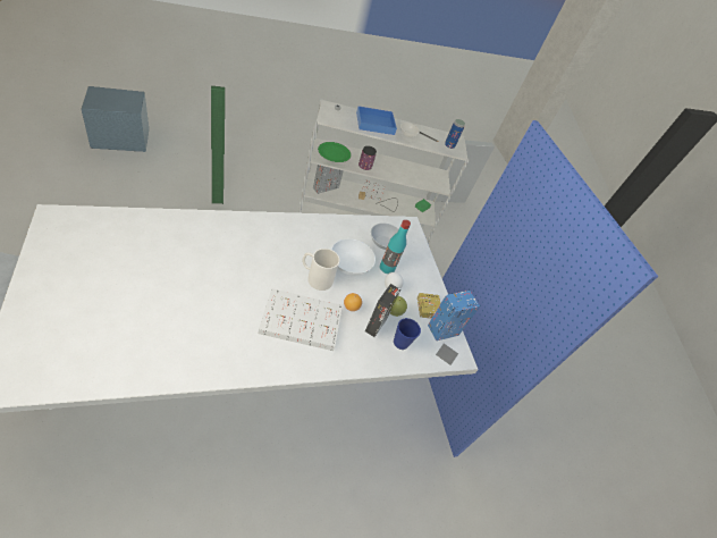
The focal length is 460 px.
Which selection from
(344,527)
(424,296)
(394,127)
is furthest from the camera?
(394,127)

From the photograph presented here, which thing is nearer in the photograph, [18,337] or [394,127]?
[18,337]

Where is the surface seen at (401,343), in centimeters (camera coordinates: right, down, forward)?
(13.2, 23.1, 142.1)

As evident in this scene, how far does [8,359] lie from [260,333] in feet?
2.07

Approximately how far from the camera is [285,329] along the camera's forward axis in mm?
1371

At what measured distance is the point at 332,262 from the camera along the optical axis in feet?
5.04

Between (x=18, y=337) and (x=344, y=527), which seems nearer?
(x=18, y=337)

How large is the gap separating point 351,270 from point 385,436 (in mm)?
1001

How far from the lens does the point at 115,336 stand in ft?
4.14

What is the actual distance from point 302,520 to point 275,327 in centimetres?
100.4

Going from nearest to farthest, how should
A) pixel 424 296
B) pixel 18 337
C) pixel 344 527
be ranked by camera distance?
pixel 18 337, pixel 424 296, pixel 344 527

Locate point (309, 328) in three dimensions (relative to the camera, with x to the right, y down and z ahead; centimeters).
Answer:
(-15.0, 18.2, 139.3)

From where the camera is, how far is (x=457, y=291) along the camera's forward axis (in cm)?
216.7

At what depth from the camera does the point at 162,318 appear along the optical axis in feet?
4.37

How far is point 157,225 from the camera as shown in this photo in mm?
1555

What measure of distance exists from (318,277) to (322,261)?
83mm

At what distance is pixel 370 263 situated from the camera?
5.349 ft

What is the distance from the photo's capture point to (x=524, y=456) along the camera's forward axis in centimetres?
229.9

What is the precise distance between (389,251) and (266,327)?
0.50m

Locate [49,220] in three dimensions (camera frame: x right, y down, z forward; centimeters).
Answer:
(-99.3, -15.5, 146.4)

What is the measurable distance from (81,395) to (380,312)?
81.5cm

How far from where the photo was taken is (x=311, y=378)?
131.6 cm
